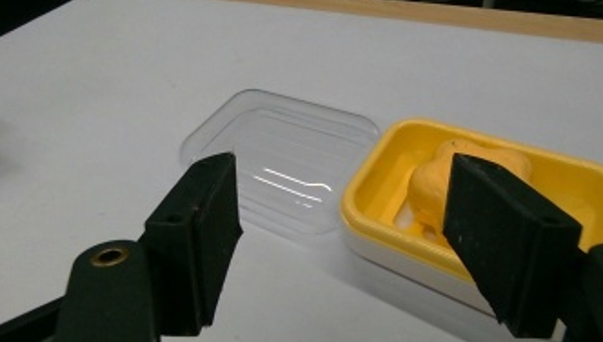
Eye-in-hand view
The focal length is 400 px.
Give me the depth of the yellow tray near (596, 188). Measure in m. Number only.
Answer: 0.202
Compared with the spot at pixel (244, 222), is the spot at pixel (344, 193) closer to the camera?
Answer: yes
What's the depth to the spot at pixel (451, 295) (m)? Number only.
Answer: 0.192
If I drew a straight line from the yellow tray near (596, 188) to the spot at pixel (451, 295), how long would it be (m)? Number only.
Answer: 0.096
